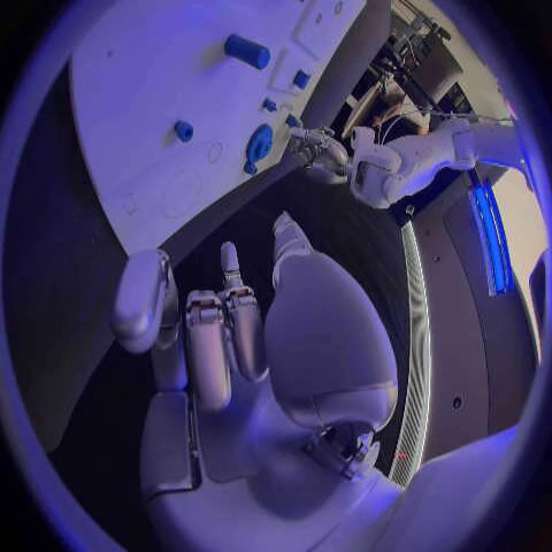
Input: Can you tell how far the point at (183, 166) is from the camera? Roughly is fine.
Output: 14 cm
Input: Measure the straight-line distance from the point at (184, 179) to the point at (146, 156). Roughly is fine.
Output: 7 cm
Input: How long would a straight line from the point at (385, 234) to the point at (166, 216) be? Roughly is fine.
Output: 222 cm
Input: whats closer to the camera the point at (146, 156) or the point at (278, 173)
Output: the point at (146, 156)
Input: Estimate depth: the point at (184, 179). Roughly is fine.
Output: 16 cm
Input: Estimate, in the real 3D scene, the distance from the point at (220, 166) to the point at (183, 166). Roughly is fine.
Output: 7 cm
